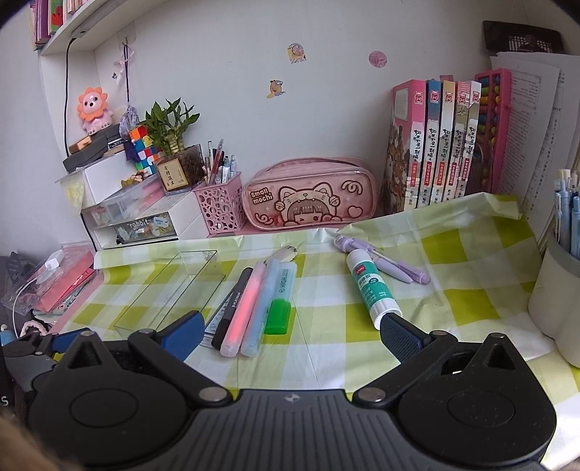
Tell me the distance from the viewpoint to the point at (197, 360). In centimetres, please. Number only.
25.2
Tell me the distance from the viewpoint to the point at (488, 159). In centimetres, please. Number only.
31.2
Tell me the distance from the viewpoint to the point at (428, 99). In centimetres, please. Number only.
24.6
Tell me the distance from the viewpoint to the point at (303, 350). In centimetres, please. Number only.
24.3
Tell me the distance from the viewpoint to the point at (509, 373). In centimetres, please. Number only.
5.2
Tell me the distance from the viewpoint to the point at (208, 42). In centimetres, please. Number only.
37.1
